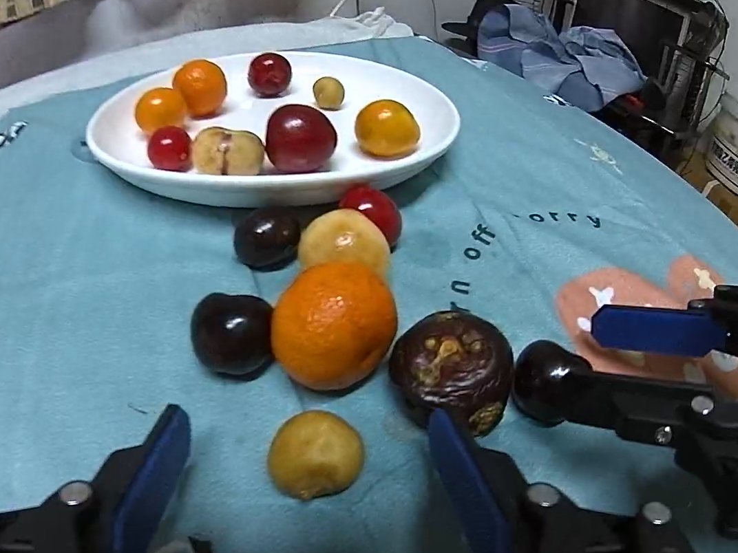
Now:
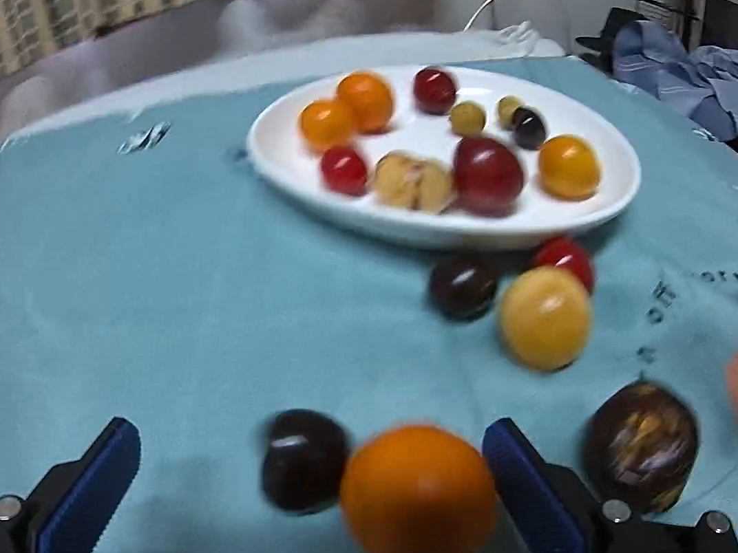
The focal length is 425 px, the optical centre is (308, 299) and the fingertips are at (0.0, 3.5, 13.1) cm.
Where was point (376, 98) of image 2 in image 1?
[209, 83]
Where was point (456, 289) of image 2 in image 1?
[257, 239]
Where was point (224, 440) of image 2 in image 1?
[60, 388]
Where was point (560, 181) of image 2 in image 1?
[375, 141]
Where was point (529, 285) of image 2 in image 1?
[321, 226]
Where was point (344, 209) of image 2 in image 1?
[157, 177]
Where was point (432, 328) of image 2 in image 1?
[239, 276]
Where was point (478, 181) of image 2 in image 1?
[287, 144]
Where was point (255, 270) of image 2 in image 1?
[89, 242]
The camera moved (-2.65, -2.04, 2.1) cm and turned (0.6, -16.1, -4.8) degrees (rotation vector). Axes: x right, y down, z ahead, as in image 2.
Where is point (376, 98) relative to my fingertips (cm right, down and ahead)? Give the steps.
In image 1: (209, 83)
Lens distortion: too large to triangulate
Depth by eye ≈ 26.9 cm
Right of the camera ≈ 4.7 cm
Down from the camera ≈ -14.0 cm
From the fingertips = (right, down, depth) − fingertips = (4.7, -14.0, 26.9) − (0.0, 3.5, 13.1) = (4.7, -17.5, 13.8) cm
Would closing now pinch that exact spot? no
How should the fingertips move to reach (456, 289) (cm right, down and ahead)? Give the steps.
In image 1: (257, 239)
Lens distortion: too large to triangulate
Depth by eye ≈ 16.1 cm
Right of the camera ≈ 5.9 cm
Down from the camera ≈ -0.4 cm
From the fingertips = (right, down, depth) − fingertips = (5.9, -0.4, 16.1) − (0.0, 3.5, 13.1) = (5.9, -3.9, 3.0) cm
Would closing now pinch that exact spot? no
